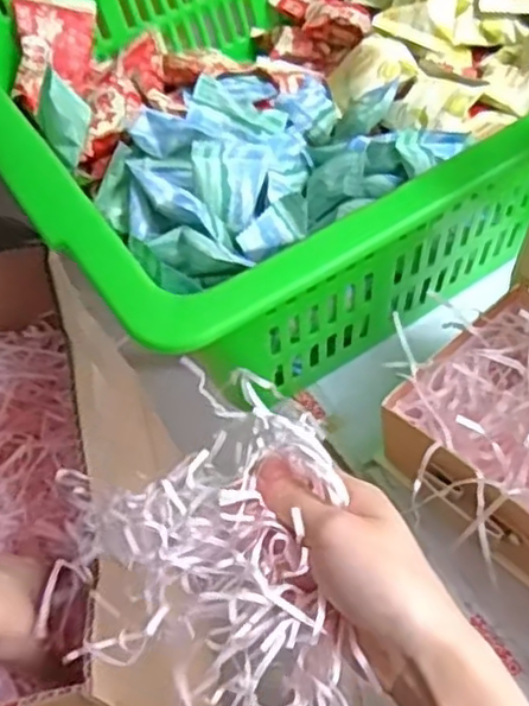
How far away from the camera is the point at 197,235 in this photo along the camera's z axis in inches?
15.27

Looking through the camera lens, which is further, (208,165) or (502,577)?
(208,165)

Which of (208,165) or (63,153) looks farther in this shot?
(63,153)

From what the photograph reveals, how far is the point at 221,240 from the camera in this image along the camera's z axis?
40.5 centimetres

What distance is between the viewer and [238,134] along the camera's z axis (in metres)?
0.486

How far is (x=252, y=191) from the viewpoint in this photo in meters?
0.442

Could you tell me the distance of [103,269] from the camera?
0.363 m

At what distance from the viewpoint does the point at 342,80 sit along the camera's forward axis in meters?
0.561

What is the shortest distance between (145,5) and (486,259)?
0.319 metres

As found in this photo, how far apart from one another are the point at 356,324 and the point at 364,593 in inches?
7.17

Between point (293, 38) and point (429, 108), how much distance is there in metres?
0.148

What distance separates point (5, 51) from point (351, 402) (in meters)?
0.325

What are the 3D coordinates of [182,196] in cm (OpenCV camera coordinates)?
(-3.8, -7.6, 40.3)

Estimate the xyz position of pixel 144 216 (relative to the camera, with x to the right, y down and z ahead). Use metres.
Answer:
(-0.057, -0.066, 0.408)

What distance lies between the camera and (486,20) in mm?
567

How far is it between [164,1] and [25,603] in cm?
43.4

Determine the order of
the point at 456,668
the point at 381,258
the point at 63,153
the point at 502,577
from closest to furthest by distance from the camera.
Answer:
the point at 456,668, the point at 502,577, the point at 381,258, the point at 63,153

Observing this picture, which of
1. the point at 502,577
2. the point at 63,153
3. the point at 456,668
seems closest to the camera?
the point at 456,668

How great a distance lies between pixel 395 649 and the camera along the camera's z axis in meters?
0.294

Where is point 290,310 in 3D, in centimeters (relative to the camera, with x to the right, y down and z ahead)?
(1.4, -2.0, 39.0)

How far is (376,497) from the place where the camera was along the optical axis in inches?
13.12

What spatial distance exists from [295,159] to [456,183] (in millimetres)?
151

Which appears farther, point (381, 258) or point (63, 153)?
point (63, 153)
